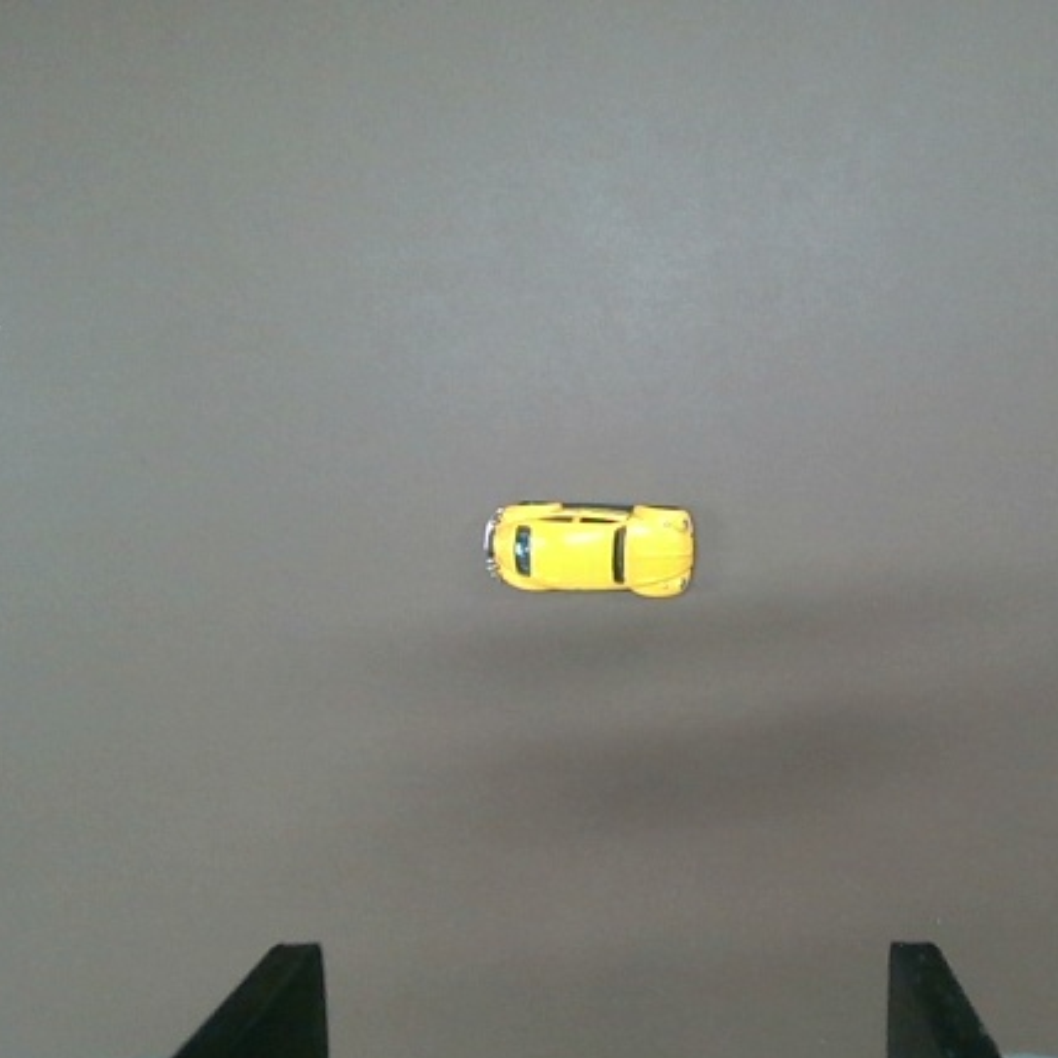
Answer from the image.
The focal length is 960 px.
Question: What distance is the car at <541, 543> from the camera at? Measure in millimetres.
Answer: 486 mm

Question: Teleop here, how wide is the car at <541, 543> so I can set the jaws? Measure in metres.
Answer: 0.045 m

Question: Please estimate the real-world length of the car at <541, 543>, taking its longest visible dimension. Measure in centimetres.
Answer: 10.9 cm

